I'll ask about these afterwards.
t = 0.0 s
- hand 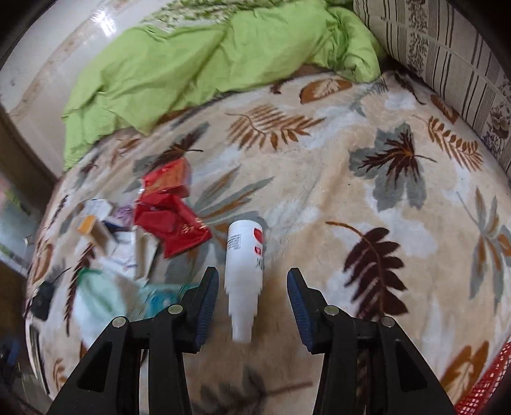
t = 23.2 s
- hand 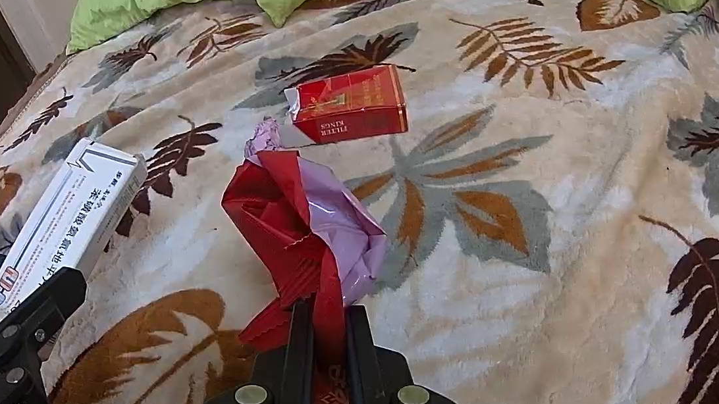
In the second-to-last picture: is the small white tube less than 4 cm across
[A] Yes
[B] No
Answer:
[A] Yes
